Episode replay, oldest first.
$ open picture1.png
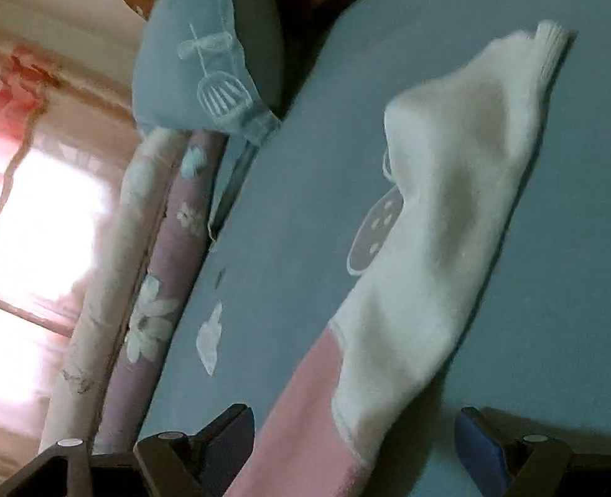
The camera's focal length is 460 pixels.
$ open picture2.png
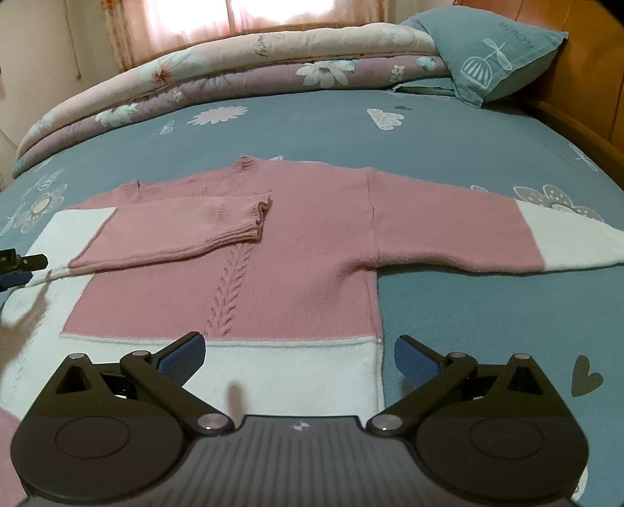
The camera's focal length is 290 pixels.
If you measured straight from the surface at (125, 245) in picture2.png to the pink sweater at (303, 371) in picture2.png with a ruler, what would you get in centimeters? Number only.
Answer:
25
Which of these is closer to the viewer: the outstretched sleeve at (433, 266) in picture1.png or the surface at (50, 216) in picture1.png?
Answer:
outstretched sleeve at (433, 266) in picture1.png
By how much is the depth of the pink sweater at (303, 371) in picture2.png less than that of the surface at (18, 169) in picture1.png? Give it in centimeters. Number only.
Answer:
181
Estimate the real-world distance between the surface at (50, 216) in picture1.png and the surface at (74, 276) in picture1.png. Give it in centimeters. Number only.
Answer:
33
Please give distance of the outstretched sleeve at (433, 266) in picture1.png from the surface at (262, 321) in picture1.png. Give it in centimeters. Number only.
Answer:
23
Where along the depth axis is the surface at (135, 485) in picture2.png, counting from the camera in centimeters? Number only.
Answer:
3
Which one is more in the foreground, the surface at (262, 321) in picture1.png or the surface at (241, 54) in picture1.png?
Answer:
surface at (262, 321) in picture1.png
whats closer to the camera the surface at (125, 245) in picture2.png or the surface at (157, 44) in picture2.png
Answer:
surface at (125, 245) in picture2.png
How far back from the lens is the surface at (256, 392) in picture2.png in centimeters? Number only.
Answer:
16
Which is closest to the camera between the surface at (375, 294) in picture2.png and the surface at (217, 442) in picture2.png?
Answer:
surface at (217, 442) in picture2.png
